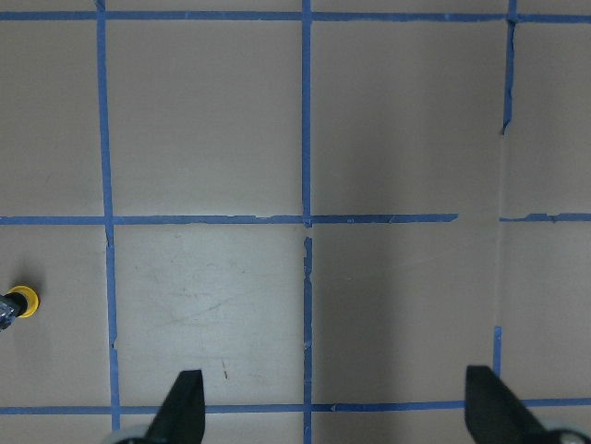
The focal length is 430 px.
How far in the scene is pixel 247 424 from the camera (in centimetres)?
54.4

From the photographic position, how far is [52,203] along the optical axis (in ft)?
1.69

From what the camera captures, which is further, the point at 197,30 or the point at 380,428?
the point at 380,428

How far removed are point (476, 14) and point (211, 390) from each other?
0.56 meters

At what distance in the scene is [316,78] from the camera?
0.51m

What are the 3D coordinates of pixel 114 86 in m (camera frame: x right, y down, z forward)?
(-0.216, -0.162, 0.505)

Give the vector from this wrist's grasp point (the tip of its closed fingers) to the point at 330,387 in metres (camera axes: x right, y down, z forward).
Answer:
(0.028, 0.149, 0.382)

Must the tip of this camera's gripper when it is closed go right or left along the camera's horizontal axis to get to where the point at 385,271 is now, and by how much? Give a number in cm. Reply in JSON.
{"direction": "right", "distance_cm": 9.6}

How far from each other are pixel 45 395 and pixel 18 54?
1.362 ft

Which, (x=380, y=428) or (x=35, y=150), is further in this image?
(x=380, y=428)

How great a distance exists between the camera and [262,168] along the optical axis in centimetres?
51.7

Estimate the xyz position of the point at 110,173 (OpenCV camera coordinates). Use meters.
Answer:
(-0.225, -0.060, 0.513)

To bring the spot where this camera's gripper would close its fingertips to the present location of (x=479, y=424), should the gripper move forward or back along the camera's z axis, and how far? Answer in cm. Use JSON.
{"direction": "back", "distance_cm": 2.7}

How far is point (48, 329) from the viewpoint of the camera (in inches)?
20.79

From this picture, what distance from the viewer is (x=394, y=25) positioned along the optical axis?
0.51 m

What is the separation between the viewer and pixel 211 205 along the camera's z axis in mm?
520

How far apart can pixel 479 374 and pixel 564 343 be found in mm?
509

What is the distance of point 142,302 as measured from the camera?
1.731ft

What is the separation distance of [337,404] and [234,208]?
0.28m

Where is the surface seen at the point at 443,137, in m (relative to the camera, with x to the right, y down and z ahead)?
(0.177, -0.105, 0.520)

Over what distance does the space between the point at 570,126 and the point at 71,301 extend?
648mm

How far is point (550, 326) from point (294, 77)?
44.7 centimetres

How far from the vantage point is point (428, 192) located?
52.5 centimetres

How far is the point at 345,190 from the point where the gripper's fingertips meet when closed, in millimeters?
378
